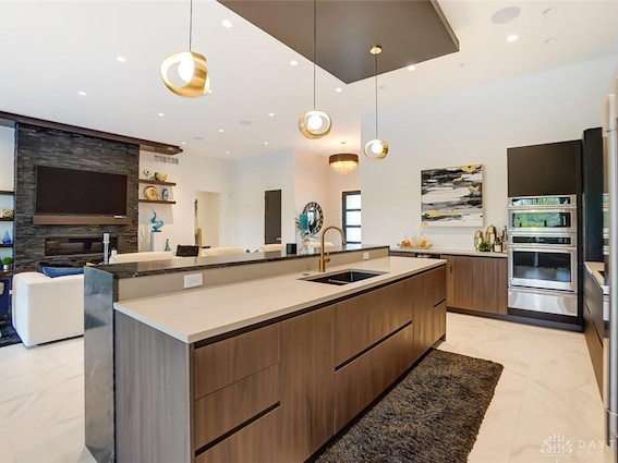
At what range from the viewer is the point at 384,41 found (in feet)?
11.2

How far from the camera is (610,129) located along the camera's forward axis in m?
0.71

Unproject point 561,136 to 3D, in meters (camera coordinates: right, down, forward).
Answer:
(3.37, -1.26, 4.33)

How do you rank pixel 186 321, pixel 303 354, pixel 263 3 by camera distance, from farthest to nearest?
pixel 263 3 > pixel 303 354 > pixel 186 321

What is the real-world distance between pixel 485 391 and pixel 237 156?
28.2 ft

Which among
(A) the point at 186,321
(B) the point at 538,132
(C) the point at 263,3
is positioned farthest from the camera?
(B) the point at 538,132

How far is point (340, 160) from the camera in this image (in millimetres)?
7641

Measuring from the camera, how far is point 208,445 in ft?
4.21

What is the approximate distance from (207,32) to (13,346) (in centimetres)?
405

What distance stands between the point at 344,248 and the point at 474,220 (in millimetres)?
2525

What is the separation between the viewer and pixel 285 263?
2684 millimetres

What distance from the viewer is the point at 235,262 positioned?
2350 millimetres

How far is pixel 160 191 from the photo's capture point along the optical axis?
8.64m

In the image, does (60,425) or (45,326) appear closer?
(60,425)

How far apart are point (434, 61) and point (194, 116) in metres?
4.22

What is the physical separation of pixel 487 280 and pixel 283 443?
3908 millimetres

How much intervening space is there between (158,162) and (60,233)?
2872mm

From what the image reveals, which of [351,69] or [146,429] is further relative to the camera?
[351,69]

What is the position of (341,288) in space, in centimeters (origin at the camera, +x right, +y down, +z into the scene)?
(21, 36, 209)

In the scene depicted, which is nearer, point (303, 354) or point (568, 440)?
point (303, 354)

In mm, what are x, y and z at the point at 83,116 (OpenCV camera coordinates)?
(-4126, -2112, 6050)

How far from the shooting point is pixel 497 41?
3689 mm

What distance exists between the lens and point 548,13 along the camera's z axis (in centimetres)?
319
